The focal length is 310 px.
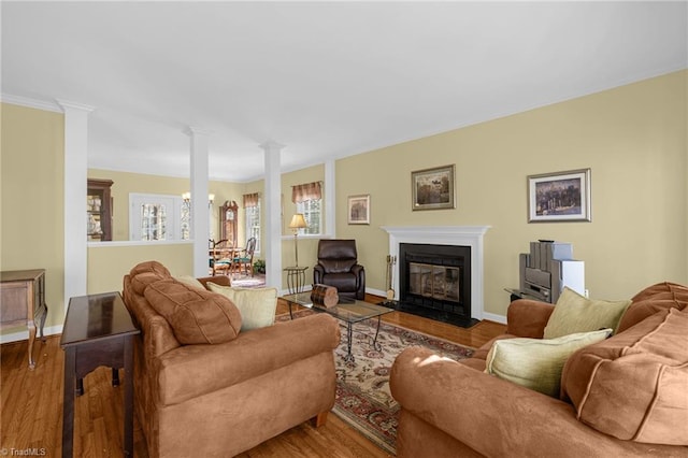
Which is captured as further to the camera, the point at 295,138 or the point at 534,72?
the point at 295,138

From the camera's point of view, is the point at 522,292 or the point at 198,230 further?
the point at 198,230

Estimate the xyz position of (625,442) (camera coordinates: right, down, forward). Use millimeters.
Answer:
(710, 539, 784)

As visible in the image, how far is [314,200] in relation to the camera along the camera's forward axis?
666 cm

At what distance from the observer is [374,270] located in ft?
17.5

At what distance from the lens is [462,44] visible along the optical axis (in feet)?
7.75

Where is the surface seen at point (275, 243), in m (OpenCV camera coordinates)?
(-1.12, 0.24, 5.08)

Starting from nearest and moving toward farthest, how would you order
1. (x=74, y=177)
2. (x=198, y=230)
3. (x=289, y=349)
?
(x=289, y=349)
(x=74, y=177)
(x=198, y=230)

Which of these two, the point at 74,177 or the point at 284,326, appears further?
the point at 74,177

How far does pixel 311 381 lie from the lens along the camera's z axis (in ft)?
5.63

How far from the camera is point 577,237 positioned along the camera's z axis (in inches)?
127

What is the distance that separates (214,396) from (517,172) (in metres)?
3.70

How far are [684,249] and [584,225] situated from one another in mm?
722

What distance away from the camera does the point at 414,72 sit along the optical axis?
279 centimetres

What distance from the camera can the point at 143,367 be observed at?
5.23 ft

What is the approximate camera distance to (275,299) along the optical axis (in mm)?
1793

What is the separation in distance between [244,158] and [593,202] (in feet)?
18.2

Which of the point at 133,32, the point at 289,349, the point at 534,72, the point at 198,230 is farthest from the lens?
the point at 198,230

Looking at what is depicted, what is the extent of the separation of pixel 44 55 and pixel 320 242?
12.5 feet

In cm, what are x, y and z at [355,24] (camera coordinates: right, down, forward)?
(8, -141, 213)

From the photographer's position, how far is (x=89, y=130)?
14.5ft

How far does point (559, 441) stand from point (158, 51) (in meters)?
3.22

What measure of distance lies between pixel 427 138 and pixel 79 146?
4344mm
